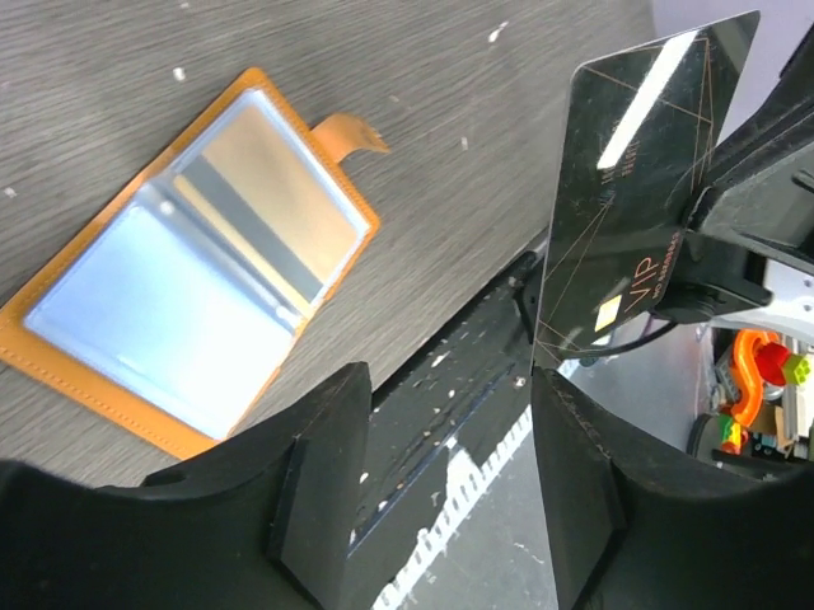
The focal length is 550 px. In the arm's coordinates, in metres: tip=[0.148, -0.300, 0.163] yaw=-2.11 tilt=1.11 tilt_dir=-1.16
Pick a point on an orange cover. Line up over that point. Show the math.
Orange cover: pixel (344, 134)
Spot straight below the gripper: (205, 336)
Gap right in the picture ≈ 0.073 m
Gap up in the picture ≈ 0.101 m
Picture right, in the arm's axes = (cos(yaw), sin(yaw)) = (cos(-2.11), sin(-2.11)) = (-0.513, -0.858)
Picture up, in the arm's axes = (-sin(yaw), cos(yaw)) = (0.858, -0.513)
Move = gap right * picture right + gap up * picture up = 0.073 * (-0.513, -0.858) + 0.101 * (0.858, -0.513) = (0.049, -0.114) m
Goal = tip + move = (0.148, -0.300) + (0.049, -0.114) = (0.197, -0.414) m
Length of the move = sqrt(0.049^2 + (-0.114)^2) = 0.124 m
Lined up before the move (within 0.02 m)? 0.124 >= 0.02, so no
